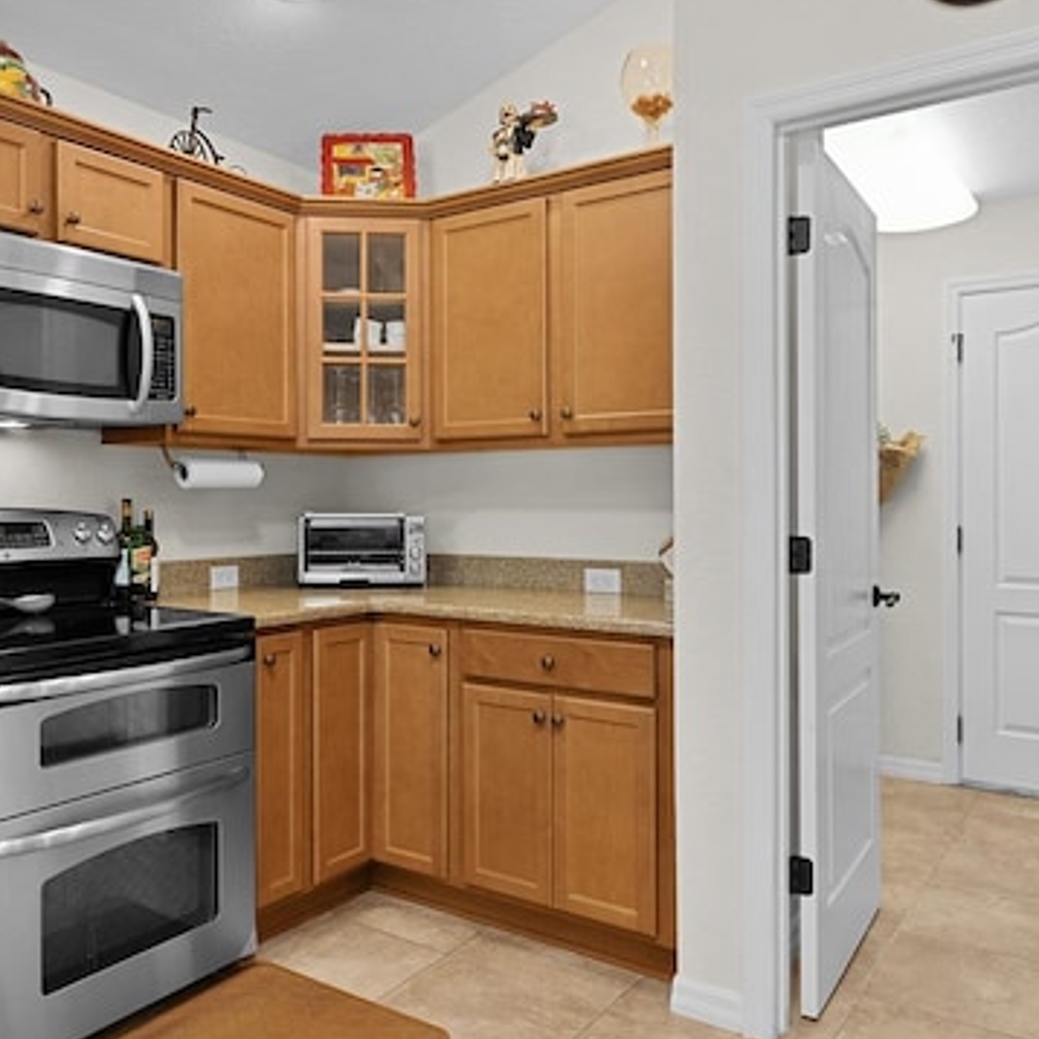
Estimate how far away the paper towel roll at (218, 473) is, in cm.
325.4
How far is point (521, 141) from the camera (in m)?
3.43
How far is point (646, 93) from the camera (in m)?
3.17
